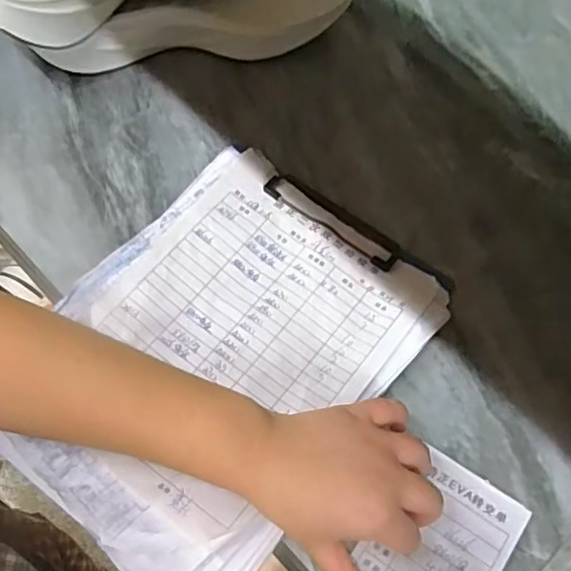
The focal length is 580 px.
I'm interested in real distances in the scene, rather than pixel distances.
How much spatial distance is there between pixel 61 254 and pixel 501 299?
1.139 feet

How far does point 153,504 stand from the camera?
348 mm

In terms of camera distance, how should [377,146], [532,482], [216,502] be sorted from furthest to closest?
1. [377,146]
2. [532,482]
3. [216,502]

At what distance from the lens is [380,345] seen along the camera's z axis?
0.431 meters

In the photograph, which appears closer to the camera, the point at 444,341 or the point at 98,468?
the point at 98,468

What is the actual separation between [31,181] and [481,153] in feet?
1.234

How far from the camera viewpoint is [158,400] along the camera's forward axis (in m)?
0.305

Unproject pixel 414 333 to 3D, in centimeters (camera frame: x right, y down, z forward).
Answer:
(9.2, 3.8, 44.6)

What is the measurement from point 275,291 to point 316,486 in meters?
0.173

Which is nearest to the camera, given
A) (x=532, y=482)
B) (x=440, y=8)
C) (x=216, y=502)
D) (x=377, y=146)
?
(x=216, y=502)

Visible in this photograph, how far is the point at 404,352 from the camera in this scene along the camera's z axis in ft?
1.430

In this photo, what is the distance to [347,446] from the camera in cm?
32.5

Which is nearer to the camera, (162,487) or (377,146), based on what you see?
(162,487)

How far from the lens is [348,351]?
43.0 cm

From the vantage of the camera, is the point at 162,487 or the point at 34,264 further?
the point at 34,264

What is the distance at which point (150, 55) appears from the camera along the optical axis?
54.5cm

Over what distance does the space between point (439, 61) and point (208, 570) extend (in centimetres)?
48.5

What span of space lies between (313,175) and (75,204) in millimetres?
201

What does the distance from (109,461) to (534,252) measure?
1.230ft

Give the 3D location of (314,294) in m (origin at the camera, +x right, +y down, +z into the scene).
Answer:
(0.019, 0.010, 0.449)

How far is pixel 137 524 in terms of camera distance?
33.8 cm

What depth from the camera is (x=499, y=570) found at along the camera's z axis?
1.233ft

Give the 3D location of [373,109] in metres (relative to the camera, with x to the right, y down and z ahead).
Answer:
(0.071, -0.145, 0.555)
